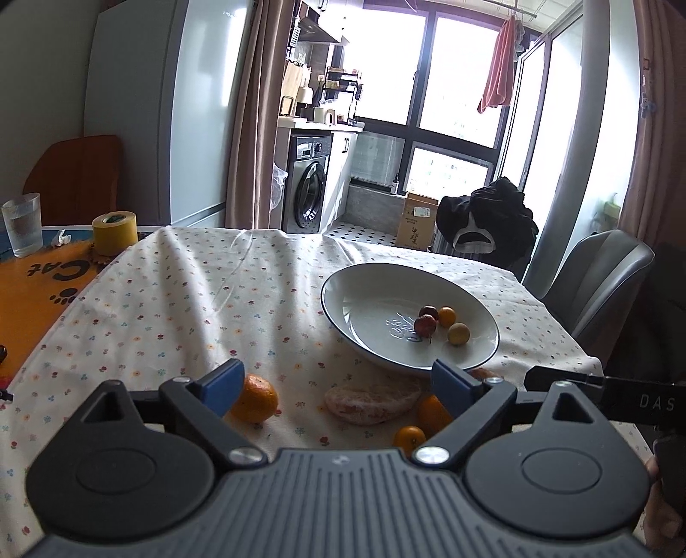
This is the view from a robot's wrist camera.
Looking through the camera, the point at column 538, row 277 is about 4 feet away.
The distance from the camera to the point at column 436, row 133 is 8 feet.
The range offset of the point at column 384, row 177 beyond the point at column 191, row 212 is 6 feet.
The point at column 386, row 200 lies at roughly 9 feet from the camera.
